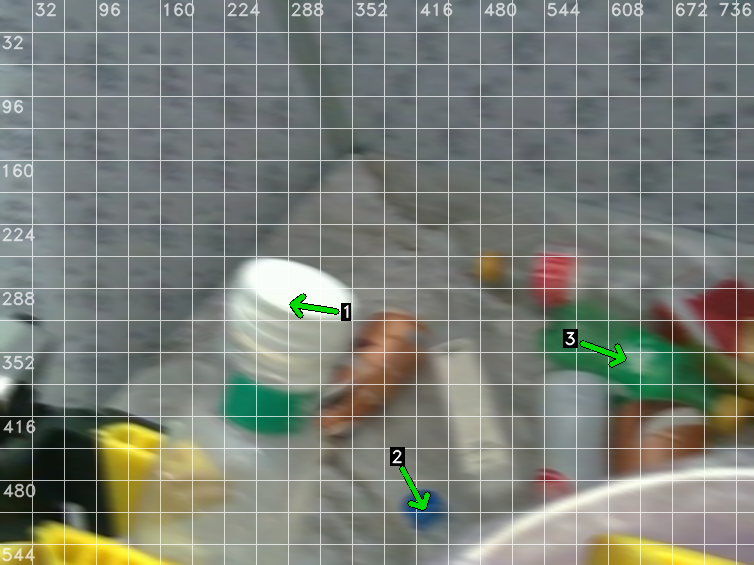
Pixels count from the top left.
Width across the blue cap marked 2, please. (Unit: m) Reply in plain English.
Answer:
Side to side, the width of the blue cap marked 2 is about 0.030 m.
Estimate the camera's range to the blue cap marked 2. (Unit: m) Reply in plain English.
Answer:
The camera is separated from the blue cap marked 2 by 0.480 m.
